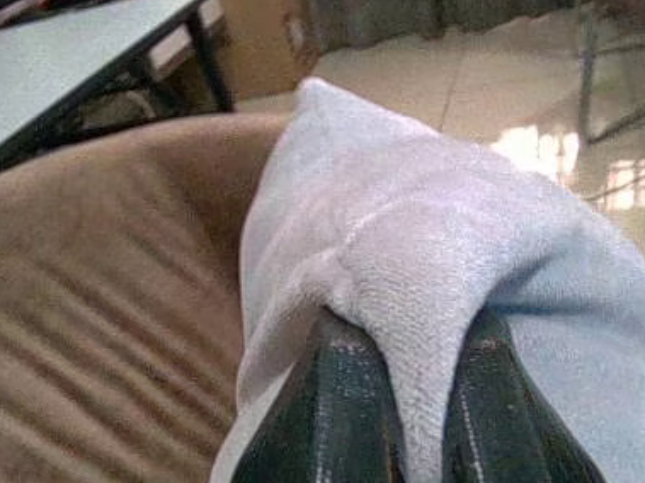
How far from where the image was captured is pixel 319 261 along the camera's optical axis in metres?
0.096

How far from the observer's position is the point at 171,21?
3.590 feet

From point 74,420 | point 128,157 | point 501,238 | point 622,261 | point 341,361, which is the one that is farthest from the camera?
point 128,157

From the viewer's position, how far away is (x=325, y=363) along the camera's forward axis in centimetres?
7.2

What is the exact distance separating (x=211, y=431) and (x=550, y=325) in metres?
0.566

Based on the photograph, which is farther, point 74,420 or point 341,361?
point 74,420

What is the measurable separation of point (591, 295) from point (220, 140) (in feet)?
1.989

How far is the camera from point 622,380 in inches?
4.23

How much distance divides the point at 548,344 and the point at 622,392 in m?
0.017

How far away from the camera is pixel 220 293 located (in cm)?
66.9

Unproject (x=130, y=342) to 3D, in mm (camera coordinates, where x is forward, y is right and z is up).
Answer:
(600, -164, -87)

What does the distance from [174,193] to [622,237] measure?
1.892ft

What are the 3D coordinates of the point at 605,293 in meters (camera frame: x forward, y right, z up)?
(0.114, 0.046, -0.009)

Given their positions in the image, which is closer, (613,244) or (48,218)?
(613,244)

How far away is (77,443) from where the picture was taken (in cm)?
53.5

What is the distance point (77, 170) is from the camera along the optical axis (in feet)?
2.118

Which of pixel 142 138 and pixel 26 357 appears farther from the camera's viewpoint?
pixel 142 138

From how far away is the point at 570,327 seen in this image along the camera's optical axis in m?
0.106

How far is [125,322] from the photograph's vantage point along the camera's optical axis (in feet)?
1.984

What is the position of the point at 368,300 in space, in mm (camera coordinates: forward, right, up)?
(80, 5, -7)

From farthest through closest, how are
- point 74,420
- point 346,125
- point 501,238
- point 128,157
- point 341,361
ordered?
point 128,157, point 74,420, point 346,125, point 501,238, point 341,361

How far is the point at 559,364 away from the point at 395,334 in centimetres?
3.6
